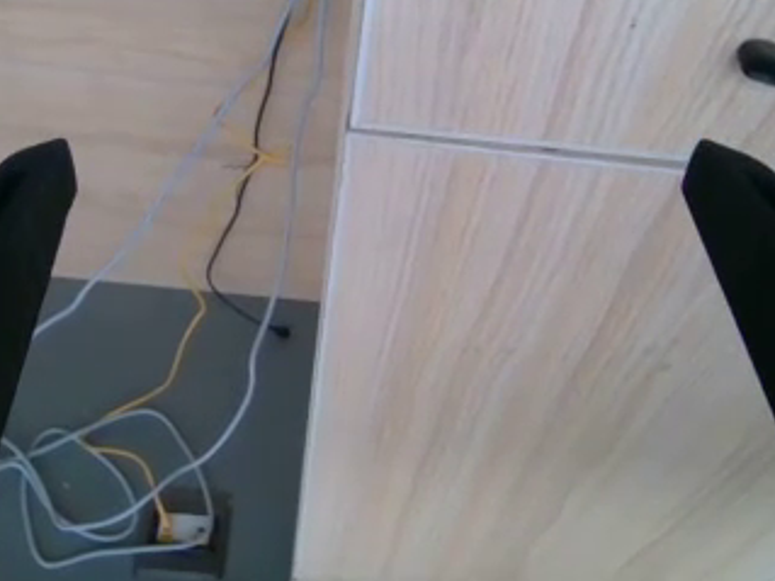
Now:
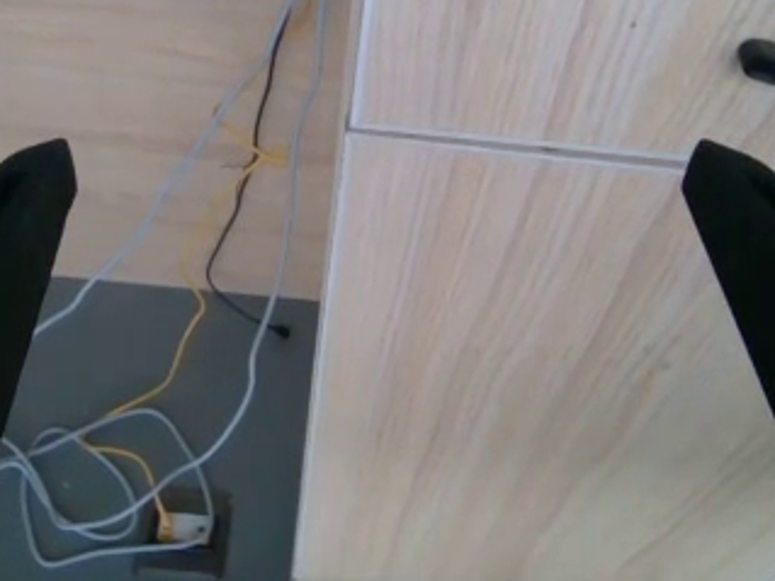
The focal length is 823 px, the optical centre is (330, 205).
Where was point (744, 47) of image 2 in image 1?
[743, 47]
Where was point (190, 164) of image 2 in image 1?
[190, 164]
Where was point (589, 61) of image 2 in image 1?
[588, 62]
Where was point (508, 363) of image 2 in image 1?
[508, 363]
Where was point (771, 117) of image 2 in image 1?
[770, 118]
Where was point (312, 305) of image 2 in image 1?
[312, 305]
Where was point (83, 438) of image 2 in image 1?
[83, 439]
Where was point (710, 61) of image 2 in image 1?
[710, 62]
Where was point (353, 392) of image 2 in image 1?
[353, 392]
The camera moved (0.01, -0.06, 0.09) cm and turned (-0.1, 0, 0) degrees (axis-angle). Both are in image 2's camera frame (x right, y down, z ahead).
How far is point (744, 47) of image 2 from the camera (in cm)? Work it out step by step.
Same point in image 1: (743, 47)
Lens distortion: small
With the camera's turn undone = (743, 47) rotated by (0.1, 0, 0) degrees = (743, 46)
Parallax in x = 743 - 744 = -1 px, too small to triangulate
Depth ≈ 33.6 cm
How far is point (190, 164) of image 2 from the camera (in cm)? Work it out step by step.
Same point in image 1: (190, 164)
Lens distortion: small
With the camera's turn undone = (190, 164) rotated by (0.1, 0, 0) degrees = (190, 163)
Parallax in y = 163 - 164 = -1 px, too small to triangulate
Depth ≈ 116.5 cm
